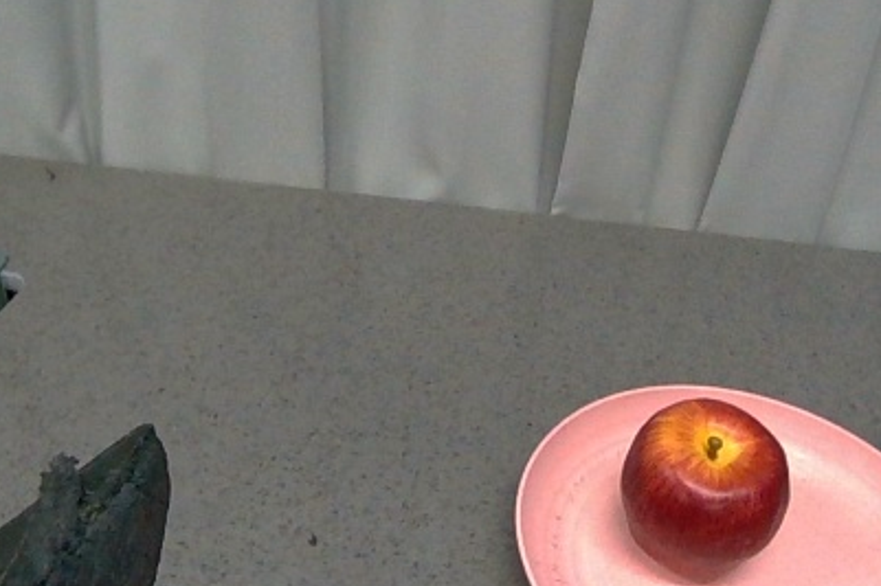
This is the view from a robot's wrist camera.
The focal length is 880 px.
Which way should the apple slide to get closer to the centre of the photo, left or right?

left

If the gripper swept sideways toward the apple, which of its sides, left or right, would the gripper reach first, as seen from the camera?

left

